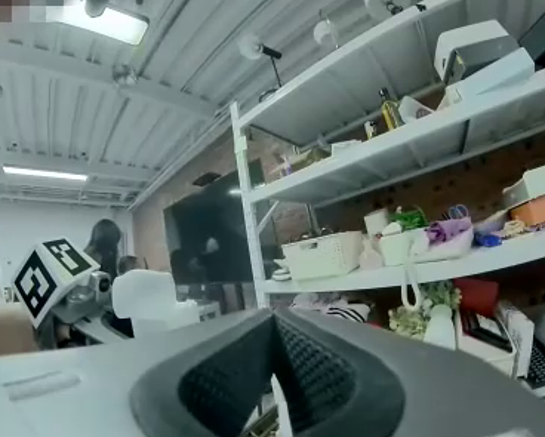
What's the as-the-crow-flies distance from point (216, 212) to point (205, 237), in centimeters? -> 22.7 cm
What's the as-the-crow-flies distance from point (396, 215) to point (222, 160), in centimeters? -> 189.1 cm
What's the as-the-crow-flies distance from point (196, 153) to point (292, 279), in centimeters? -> 227.1 cm
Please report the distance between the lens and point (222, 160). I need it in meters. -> 2.273 m
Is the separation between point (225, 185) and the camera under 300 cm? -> Yes
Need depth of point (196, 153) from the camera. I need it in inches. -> 102.4 in
